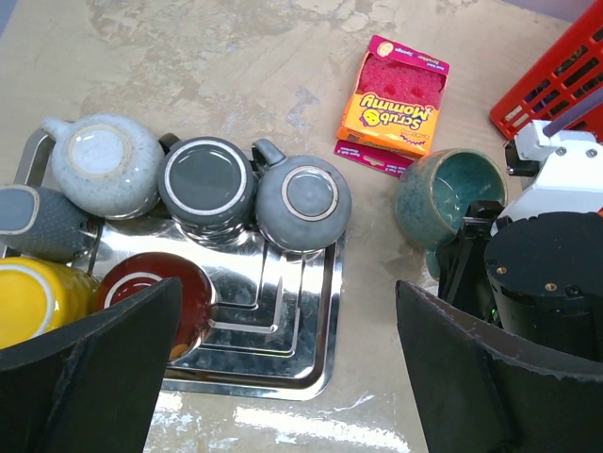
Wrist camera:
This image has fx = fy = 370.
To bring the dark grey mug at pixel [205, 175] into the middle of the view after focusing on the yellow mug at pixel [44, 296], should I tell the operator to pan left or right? right
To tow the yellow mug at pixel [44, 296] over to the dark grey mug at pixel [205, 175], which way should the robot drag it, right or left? right
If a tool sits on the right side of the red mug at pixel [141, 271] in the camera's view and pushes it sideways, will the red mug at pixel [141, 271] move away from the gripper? yes
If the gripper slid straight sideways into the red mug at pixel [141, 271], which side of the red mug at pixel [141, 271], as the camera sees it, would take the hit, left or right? right
